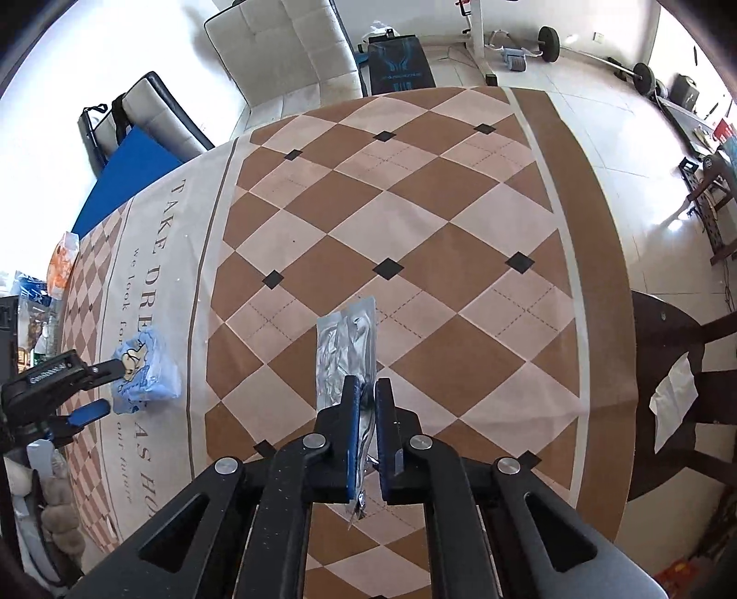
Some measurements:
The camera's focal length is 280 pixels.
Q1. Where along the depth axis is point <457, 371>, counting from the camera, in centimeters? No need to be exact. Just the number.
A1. 16

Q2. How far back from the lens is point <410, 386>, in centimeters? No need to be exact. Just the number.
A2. 16

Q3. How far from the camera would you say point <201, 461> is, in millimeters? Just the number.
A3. 184

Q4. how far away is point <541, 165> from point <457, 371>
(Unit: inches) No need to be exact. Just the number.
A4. 7

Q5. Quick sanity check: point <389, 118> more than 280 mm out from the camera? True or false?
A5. False.

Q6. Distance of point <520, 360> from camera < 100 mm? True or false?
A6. False.

